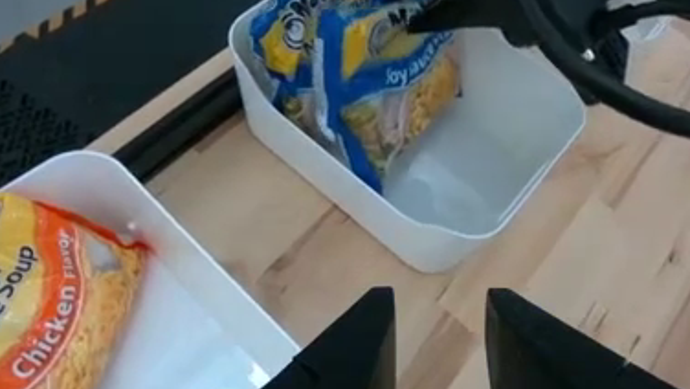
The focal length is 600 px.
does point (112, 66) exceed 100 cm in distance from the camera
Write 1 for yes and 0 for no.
1
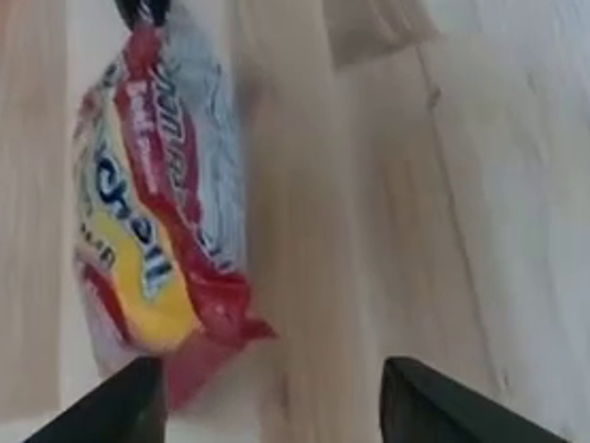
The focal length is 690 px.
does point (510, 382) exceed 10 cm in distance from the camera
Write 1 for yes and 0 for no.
1
